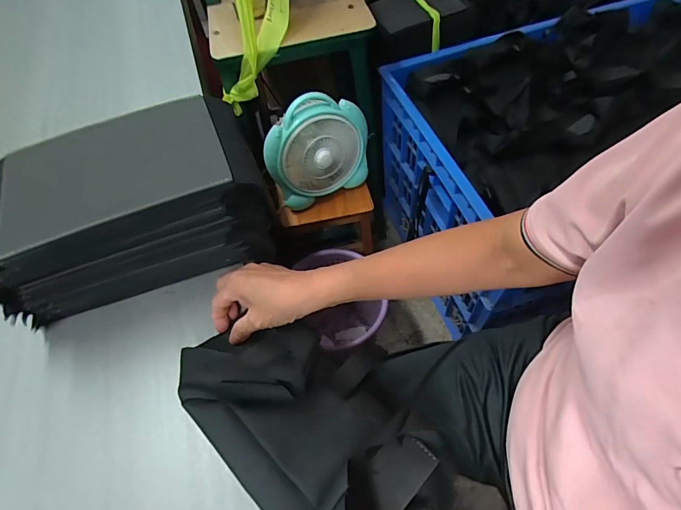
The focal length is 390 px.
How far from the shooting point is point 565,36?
0.919 m

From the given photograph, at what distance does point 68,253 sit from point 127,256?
0.050 meters

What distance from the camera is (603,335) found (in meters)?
0.276

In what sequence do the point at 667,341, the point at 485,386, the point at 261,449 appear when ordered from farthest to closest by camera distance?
the point at 485,386 → the point at 261,449 → the point at 667,341

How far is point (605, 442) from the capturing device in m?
0.273

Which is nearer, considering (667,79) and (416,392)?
(416,392)

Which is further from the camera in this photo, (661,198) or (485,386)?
(485,386)

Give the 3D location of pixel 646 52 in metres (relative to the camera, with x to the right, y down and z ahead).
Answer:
(0.687, -0.455, 0.873)

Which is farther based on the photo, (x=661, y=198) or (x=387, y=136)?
(x=387, y=136)

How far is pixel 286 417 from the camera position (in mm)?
369

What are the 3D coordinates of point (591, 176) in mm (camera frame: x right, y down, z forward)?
(192, -60, 298)

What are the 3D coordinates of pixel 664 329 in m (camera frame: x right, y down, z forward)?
(0.187, 0.043, 0.225)

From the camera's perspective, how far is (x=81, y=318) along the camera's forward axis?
48.5 cm

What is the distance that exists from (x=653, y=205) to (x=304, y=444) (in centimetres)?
32.3

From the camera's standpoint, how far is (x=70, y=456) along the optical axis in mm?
404

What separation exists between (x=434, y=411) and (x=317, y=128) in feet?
2.006

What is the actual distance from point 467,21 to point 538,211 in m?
0.976

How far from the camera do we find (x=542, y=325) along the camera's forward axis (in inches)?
19.80

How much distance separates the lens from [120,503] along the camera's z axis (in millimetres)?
381

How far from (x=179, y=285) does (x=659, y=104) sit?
98.4 centimetres

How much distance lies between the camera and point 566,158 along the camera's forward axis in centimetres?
73.7

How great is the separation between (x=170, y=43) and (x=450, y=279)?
0.823 meters

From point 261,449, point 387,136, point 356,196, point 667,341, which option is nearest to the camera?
point 667,341
